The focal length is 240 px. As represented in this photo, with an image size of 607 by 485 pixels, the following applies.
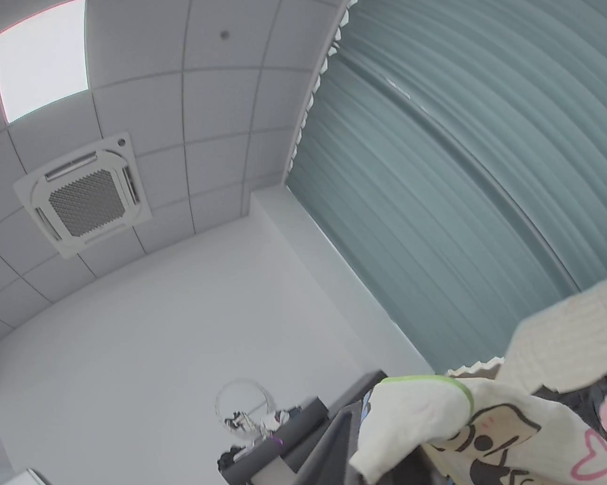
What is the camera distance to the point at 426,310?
6.279 ft

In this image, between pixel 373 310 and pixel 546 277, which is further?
pixel 373 310

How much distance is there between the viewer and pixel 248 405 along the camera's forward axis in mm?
1919

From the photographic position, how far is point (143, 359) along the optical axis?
2006 mm

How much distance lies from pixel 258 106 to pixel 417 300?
2.23 metres

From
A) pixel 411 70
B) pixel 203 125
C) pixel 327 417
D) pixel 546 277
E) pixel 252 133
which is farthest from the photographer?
pixel 252 133

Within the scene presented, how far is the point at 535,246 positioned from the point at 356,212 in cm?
152.0

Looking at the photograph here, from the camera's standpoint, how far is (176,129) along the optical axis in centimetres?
179.7

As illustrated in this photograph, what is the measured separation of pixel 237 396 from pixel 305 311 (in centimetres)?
110.0

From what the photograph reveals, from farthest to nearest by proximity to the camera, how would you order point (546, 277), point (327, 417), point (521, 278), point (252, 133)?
point (252, 133), point (327, 417), point (521, 278), point (546, 277)

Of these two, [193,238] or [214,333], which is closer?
[214,333]

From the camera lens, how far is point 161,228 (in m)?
2.46

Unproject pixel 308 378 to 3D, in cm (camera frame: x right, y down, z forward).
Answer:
(0.9, 132.1, 217.3)

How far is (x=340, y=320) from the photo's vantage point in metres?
2.29

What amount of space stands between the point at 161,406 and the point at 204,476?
717 mm

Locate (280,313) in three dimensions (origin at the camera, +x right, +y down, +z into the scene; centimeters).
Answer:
(-26.0, 73.8, 252.1)

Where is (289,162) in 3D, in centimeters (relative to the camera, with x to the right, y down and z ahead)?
(-18.6, -93.9, 288.2)

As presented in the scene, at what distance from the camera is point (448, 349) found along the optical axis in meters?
1.82

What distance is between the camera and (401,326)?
2.25m

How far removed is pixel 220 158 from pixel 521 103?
2348mm

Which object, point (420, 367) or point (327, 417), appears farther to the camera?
point (420, 367)

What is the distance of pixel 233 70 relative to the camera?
167.0 centimetres

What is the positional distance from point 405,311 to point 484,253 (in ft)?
3.41
